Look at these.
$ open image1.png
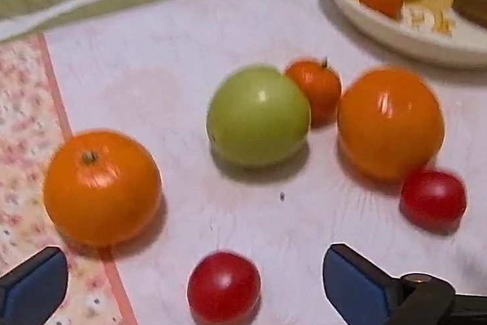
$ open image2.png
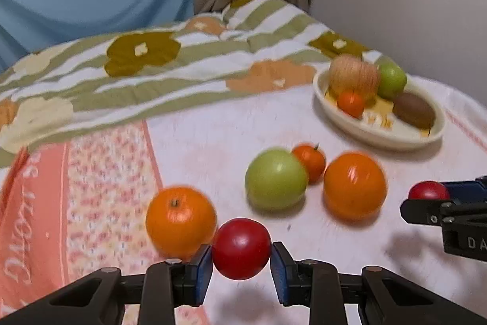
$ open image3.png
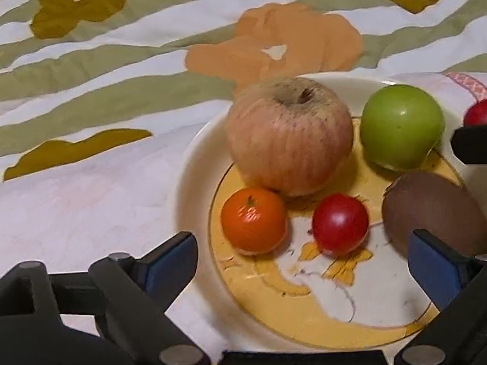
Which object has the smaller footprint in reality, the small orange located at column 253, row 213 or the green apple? The small orange
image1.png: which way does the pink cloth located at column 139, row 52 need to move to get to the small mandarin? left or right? Right
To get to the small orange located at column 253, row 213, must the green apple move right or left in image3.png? Left
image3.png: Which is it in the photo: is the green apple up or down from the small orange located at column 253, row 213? Up
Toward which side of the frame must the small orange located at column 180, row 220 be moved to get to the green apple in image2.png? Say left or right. Right
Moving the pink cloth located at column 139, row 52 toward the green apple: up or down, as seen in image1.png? Down
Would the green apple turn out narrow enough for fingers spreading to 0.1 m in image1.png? Yep
